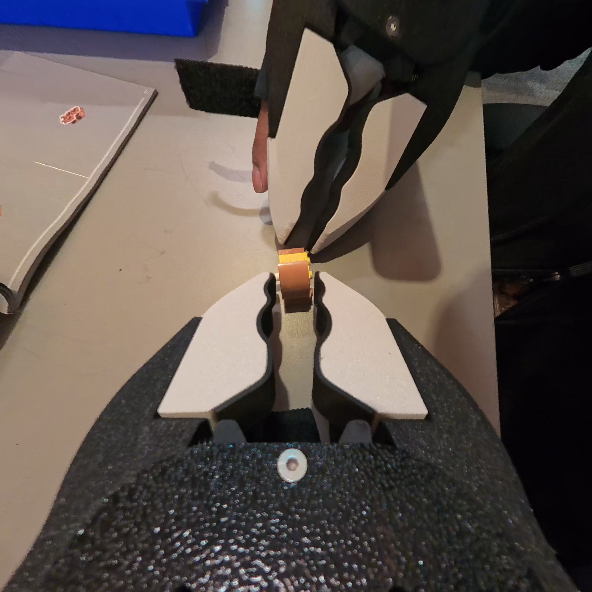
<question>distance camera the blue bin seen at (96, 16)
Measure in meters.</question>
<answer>Close to 0.210 meters.</answer>
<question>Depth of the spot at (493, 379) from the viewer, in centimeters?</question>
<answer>Depth: 15.2 centimeters.</answer>
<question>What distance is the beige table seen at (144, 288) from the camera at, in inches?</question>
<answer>The depth is 6.3 inches.</answer>
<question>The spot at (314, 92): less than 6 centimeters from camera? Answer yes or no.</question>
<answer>no</answer>
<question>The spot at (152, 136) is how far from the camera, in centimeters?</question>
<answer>I'd say 19.3 centimeters.</answer>
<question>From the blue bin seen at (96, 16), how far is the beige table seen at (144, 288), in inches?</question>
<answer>Approximately 9.7 inches.</answer>
